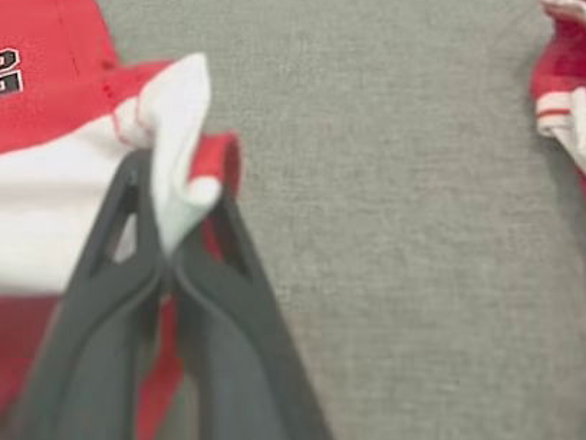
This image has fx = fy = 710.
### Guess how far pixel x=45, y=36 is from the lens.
Somewhere near 27.6 cm.

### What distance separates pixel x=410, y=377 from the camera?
Estimated at 18.5 cm.

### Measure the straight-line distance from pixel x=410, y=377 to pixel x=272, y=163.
8.1 cm

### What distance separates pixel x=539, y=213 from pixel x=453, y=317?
I get 4.4 cm.

